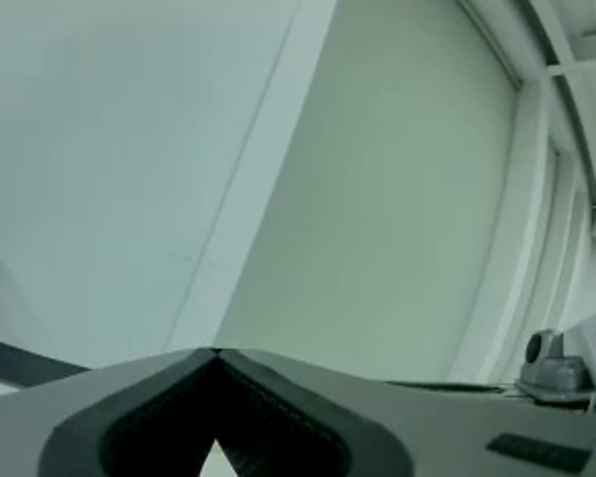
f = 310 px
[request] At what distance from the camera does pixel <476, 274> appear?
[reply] About 64.5 inches.
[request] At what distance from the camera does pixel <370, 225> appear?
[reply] About 40.4 inches.
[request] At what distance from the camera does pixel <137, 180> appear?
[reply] About 18.1 inches.
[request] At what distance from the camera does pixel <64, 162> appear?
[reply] About 15.0 inches.
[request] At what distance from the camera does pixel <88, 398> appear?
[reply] About 2.5 inches.
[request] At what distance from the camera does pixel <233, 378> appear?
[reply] About 3.8 inches.
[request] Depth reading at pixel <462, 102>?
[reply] About 51.5 inches.
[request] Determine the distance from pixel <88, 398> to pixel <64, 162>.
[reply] About 18.7 inches.
